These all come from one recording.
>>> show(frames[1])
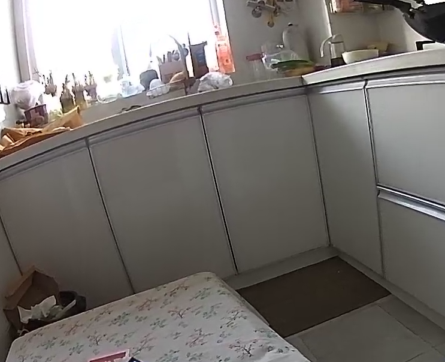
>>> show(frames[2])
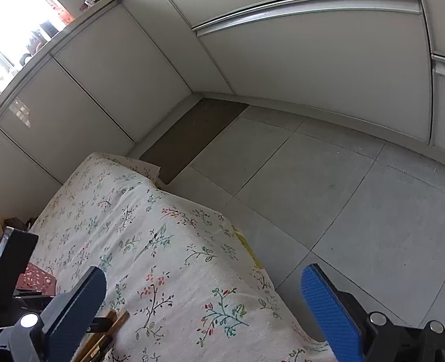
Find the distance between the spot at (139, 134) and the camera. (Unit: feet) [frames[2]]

3.8 ft

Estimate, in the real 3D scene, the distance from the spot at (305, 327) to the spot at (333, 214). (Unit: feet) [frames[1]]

1.5 ft

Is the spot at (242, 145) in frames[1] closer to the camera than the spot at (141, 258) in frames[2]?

Nope

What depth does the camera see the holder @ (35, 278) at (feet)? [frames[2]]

1.0 ft

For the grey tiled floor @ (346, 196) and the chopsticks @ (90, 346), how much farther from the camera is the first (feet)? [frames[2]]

1.0 ft

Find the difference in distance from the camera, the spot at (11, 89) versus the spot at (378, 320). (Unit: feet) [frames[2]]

2.1 ft

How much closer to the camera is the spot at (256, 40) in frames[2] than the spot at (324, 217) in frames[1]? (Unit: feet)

2.7 ft

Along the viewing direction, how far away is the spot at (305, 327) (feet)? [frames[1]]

3.6 ft

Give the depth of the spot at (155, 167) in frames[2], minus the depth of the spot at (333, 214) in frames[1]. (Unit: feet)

-1.6 ft

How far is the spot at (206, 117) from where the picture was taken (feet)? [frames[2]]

3.7 ft

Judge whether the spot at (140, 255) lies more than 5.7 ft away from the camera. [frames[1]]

Nope

